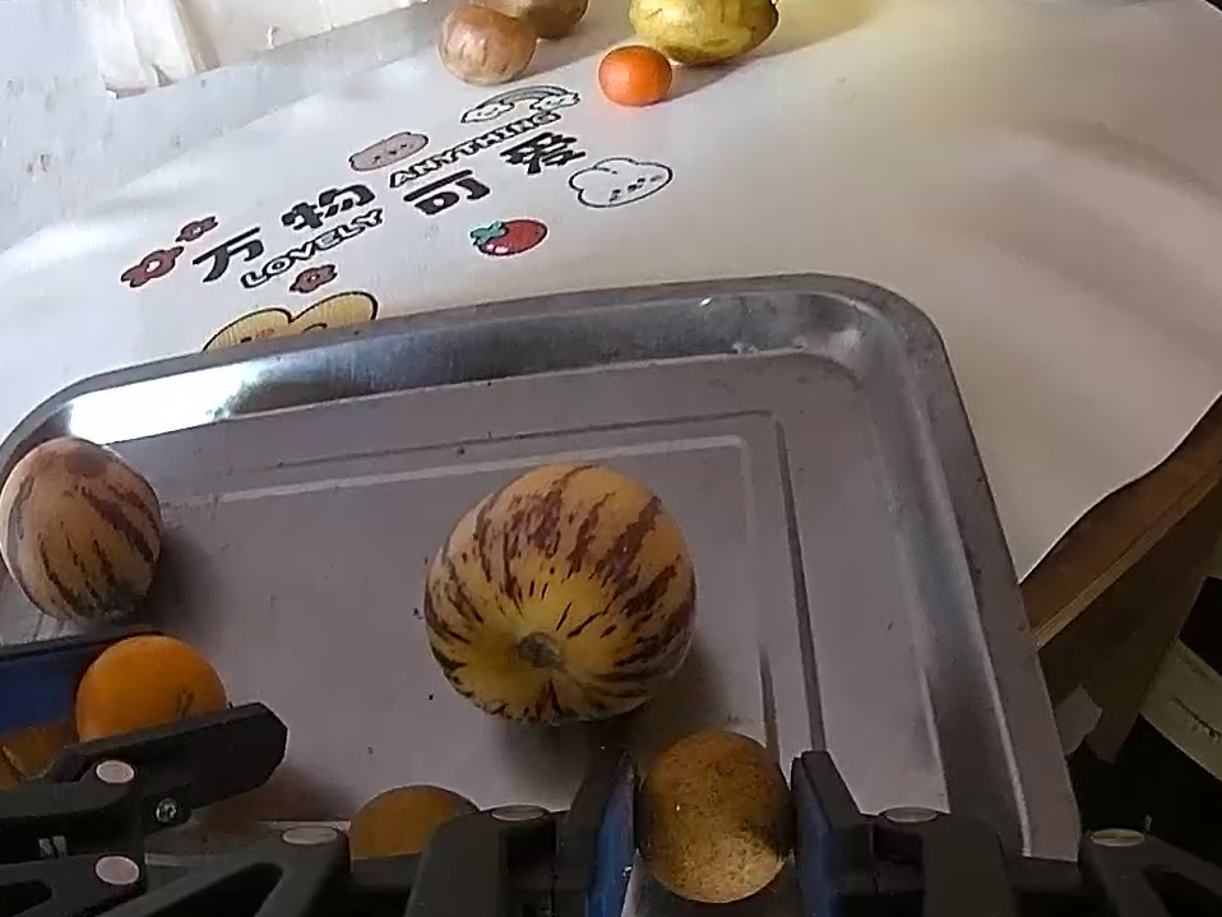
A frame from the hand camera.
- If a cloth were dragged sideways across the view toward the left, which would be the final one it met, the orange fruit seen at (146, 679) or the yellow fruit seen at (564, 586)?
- The orange fruit.
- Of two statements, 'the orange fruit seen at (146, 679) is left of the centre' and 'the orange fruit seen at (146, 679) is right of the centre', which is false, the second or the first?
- The second.
